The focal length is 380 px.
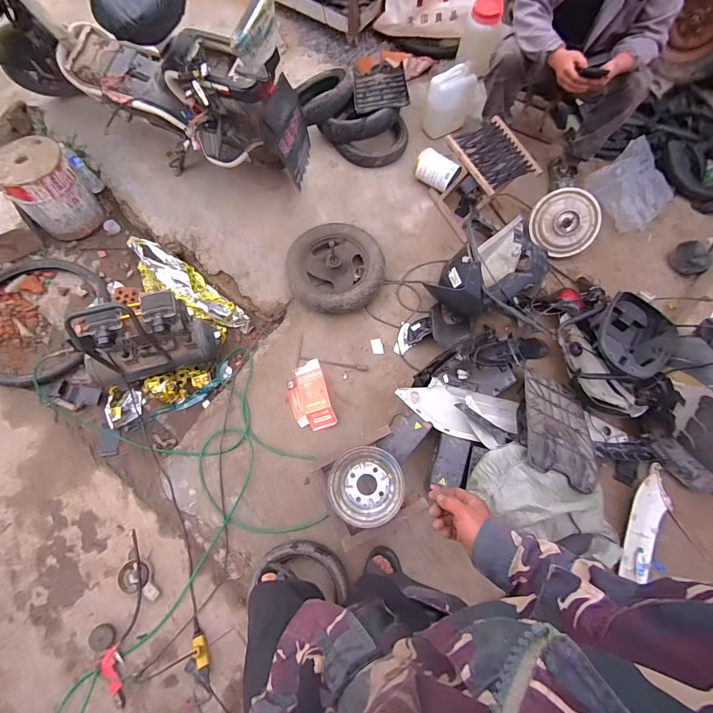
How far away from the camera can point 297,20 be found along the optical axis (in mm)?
2009

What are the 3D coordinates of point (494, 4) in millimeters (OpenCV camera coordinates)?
(643, -1642, 1766)

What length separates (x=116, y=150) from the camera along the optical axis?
163.3 centimetres

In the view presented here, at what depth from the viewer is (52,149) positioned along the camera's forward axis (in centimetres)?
160.0

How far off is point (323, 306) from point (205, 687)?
4.252 ft

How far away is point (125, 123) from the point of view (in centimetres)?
158.0

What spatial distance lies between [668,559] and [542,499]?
0.566 metres

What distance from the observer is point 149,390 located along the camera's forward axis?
60.48 inches

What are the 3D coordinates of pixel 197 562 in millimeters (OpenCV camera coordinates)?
(-556, 721, 1327)

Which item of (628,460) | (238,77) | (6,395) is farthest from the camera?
(6,395)

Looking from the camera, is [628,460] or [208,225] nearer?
[628,460]

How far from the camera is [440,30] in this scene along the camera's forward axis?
194.4cm

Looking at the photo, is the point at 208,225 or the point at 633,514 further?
the point at 208,225

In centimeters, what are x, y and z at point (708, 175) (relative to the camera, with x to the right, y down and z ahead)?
(171.9, -88.4, 185.1)

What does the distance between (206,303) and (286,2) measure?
1.624m

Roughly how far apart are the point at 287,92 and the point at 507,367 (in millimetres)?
1244

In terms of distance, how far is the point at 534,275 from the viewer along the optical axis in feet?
4.783

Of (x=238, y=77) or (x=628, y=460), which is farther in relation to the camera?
(x=628, y=460)

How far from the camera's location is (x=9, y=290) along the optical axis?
1.659 metres

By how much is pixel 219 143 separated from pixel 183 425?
109.7 cm

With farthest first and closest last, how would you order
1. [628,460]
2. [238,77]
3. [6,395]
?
[6,395] → [628,460] → [238,77]

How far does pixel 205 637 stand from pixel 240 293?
1.256 metres

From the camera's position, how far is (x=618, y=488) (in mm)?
1304
